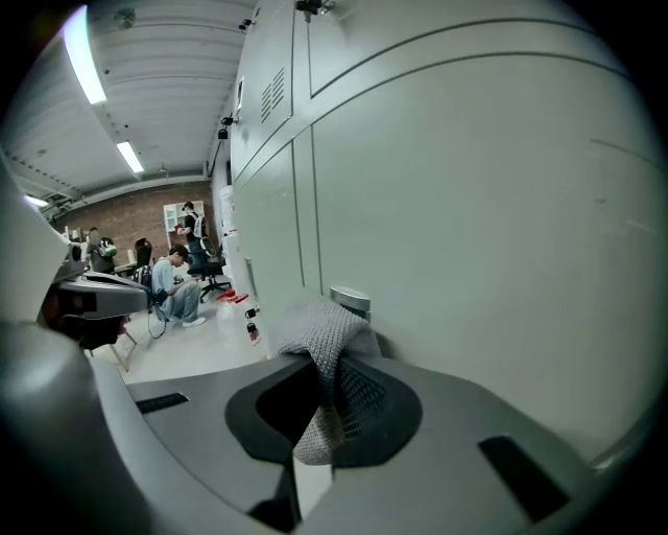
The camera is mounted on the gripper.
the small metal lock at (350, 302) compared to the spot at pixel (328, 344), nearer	The spot at pixel (328, 344)
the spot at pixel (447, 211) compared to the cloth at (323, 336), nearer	The spot at pixel (447, 211)
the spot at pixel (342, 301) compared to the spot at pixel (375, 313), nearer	The spot at pixel (375, 313)
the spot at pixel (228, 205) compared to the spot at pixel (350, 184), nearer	The spot at pixel (350, 184)
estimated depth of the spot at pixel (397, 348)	0.106 m
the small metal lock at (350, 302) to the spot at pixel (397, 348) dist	0.052 m
